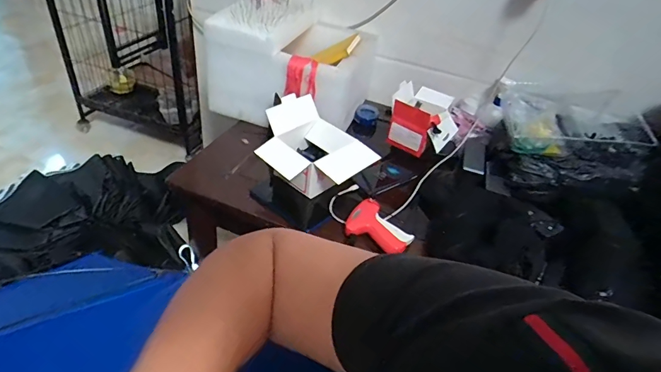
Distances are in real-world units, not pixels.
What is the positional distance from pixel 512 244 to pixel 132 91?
1.530 m

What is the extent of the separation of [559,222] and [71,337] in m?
0.781

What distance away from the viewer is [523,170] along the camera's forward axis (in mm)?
860

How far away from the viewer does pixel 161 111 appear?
1.538 m

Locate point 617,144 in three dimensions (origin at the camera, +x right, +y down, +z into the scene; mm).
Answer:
(572, -84, 823)

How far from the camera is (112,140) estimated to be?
179.1 cm

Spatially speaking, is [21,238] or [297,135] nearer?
[297,135]

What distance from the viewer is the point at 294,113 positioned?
34.43 inches

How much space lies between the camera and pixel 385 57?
45.46 inches

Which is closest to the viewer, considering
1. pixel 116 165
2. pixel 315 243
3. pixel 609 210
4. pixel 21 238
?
pixel 315 243

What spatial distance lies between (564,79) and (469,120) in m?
0.329

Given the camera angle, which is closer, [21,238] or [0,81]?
[21,238]

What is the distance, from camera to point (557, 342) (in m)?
0.196

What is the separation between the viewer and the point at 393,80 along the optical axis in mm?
1212

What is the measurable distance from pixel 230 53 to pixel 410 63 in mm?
487

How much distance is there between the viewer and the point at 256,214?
794 millimetres

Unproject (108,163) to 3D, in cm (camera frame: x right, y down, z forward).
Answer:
(-71.9, -7.3, 133.9)

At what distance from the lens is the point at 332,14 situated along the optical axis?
4.242 ft

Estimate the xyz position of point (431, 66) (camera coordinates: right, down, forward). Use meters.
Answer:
(0.276, -0.326, 1.125)

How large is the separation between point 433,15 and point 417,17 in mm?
42

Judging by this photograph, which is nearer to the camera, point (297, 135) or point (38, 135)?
point (297, 135)

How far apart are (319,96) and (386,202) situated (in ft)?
1.084

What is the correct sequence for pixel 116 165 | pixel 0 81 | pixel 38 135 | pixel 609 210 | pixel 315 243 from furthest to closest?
pixel 0 81, pixel 38 135, pixel 116 165, pixel 609 210, pixel 315 243
